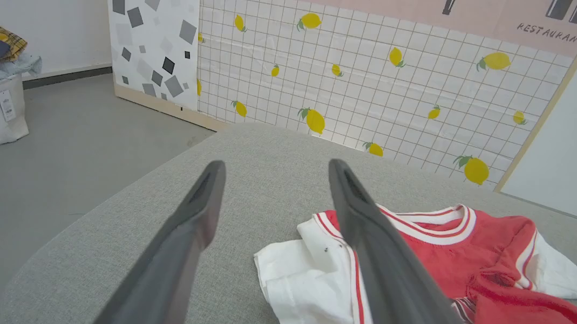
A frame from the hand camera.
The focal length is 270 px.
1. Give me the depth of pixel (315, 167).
Roughly 428 mm
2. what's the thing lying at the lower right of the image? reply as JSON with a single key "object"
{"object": "red and white garment"}
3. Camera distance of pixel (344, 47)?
Roughly 897 mm
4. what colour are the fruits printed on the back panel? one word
yellow
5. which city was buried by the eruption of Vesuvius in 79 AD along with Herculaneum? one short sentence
Pompeii was buried along with Herculaneum.
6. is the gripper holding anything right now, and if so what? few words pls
nothing, jaws are open
